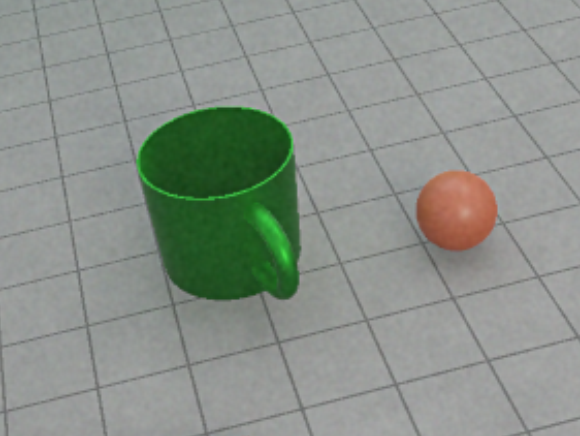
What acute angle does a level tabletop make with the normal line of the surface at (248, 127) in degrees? 2°
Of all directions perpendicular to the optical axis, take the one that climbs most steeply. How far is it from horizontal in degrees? 51°
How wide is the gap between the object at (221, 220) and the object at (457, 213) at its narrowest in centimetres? 5.8 centimeters
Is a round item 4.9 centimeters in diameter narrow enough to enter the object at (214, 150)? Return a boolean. True
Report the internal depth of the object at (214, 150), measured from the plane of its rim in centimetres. 6.1 centimeters
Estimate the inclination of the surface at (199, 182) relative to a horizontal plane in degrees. 88°
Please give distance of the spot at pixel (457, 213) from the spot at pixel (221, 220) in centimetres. 11.3 centimeters
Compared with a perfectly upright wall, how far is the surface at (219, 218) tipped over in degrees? 2°
